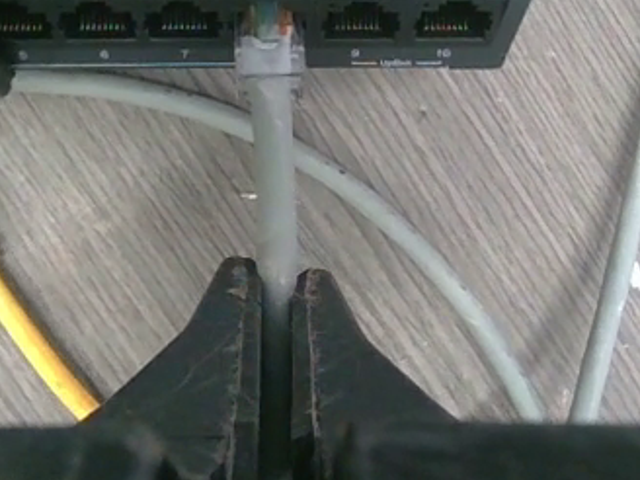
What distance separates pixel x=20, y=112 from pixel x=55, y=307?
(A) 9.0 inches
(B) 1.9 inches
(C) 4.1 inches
B

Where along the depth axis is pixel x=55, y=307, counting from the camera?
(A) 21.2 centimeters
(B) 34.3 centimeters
A

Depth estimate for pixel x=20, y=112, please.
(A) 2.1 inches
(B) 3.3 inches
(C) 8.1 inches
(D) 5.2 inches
C

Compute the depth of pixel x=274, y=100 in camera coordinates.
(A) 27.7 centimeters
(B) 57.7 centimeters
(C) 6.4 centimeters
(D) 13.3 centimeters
D

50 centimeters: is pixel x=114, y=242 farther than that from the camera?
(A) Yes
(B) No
B

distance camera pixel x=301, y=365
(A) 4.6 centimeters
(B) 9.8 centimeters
B

